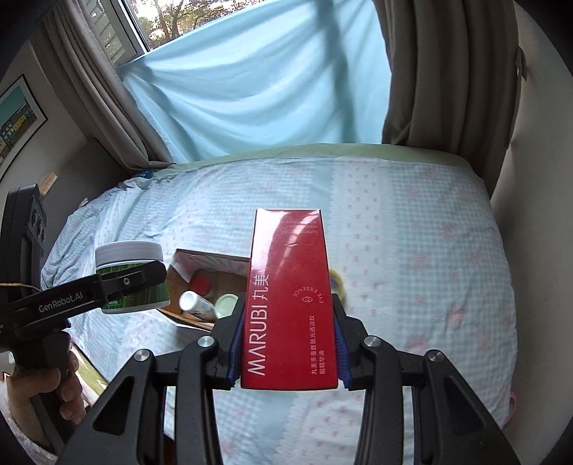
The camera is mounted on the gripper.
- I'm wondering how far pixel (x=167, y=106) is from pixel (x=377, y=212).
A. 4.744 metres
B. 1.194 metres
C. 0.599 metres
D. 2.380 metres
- B
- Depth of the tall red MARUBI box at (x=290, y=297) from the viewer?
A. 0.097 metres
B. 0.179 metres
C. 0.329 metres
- A
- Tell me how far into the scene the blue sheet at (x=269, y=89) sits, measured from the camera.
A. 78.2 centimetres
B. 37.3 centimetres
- A
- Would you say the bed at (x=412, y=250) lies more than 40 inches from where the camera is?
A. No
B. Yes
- A
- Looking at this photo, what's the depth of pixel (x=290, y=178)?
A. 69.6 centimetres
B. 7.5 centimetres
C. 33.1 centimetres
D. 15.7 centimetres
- A
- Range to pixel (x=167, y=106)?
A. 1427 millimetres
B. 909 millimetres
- B
